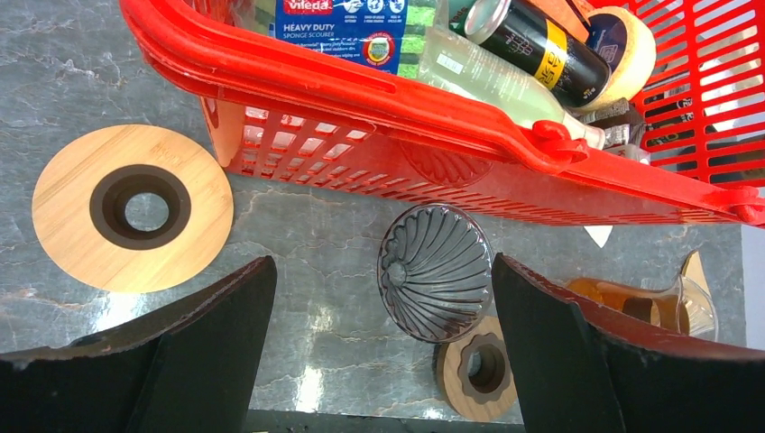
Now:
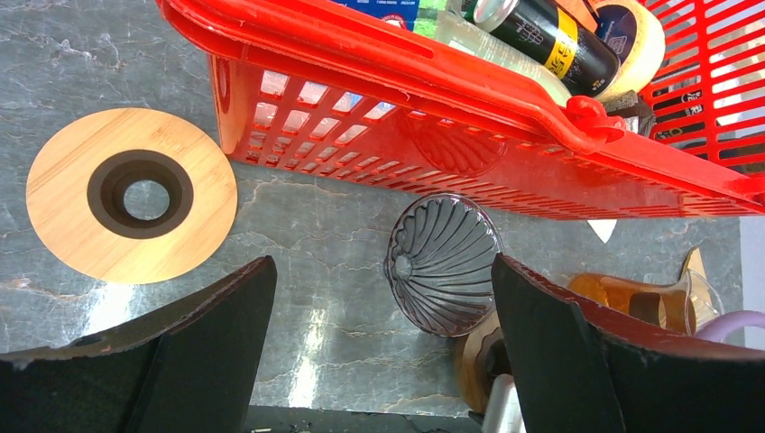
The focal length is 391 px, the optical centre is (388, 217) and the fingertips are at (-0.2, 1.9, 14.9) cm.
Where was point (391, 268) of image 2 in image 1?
[381, 276]
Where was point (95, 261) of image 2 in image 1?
[97, 271]
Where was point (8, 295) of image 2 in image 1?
[16, 304]
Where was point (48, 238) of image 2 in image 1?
[53, 250]
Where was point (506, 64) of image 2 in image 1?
[494, 77]
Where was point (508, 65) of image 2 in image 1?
[496, 78]
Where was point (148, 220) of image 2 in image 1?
[148, 231]
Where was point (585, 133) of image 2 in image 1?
[549, 156]
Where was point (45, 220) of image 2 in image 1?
[50, 233]
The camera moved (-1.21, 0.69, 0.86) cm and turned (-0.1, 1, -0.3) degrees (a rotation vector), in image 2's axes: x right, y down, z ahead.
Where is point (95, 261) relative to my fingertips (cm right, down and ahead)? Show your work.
Match in image 1: (97, 271)
Lens distortion: small
Without the rotation = (97, 271) rotated by (0.1, -1, 0.3) degrees = (86, 269)
Shift in x = 86 - 95 = -9 px, too small to triangulate
Depth ≈ 24.2 cm
Right of the camera ≈ -18.4 cm
Down from the camera ≈ 2.8 cm
From the fingertips = (right, down, depth) - fingertips = (-18.4, 2.8, 24.2) - (-0.2, 1.9, 14.9) = (-18.2, 0.9, 9.3) cm
Between the fingers? no
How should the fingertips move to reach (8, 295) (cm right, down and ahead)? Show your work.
Match in image 1: (16, 304)
Lens distortion: small
Without the rotation = (16, 304) rotated by (0.1, -1, 0.3) degrees = (2, 303)
Shift in y = 303 - 295 = 8 px, too small to triangulate
Depth ≈ 24.0 cm
Right of the camera ≈ -23.6 cm
Down from the camera ≈ 4.9 cm
From the fingertips = (right, down, depth) - fingertips = (-23.6, 4.9, 24.0) - (-0.2, 1.9, 14.9) = (-23.4, 3.0, 9.1) cm
Between the fingers? no
